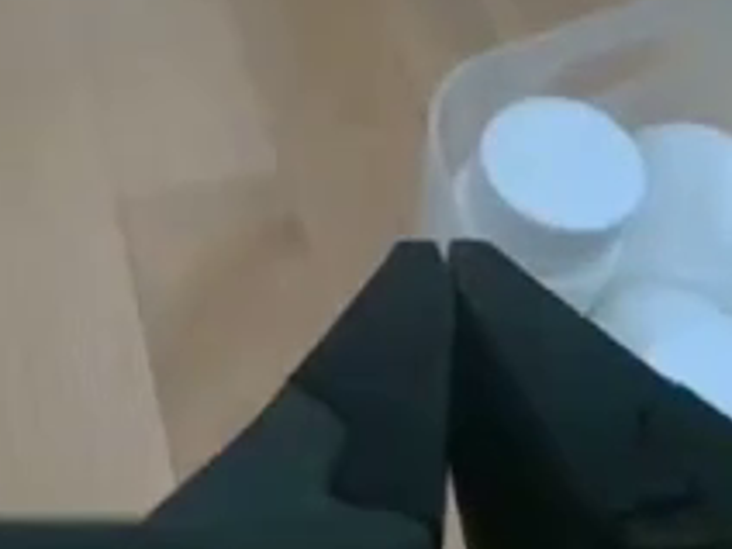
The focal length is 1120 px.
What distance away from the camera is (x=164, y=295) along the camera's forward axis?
29.0 centimetres

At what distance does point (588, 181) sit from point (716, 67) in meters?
0.154

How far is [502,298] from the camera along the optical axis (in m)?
0.094

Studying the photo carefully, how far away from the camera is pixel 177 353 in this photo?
0.282 m

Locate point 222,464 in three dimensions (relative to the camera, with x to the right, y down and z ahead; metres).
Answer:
(-0.009, 0.011, 0.068)

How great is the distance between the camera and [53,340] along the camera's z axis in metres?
0.278

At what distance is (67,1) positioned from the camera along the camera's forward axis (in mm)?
333

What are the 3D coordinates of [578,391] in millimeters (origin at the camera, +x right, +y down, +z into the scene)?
(14, 8, 77)

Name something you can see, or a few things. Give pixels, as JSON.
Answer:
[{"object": "clear basket", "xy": [612, 84]}]

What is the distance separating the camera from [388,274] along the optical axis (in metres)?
0.100

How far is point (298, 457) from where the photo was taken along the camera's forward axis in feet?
0.224

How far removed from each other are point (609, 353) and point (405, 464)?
2.3cm

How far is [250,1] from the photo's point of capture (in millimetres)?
346

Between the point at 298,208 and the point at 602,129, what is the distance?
0.096 m
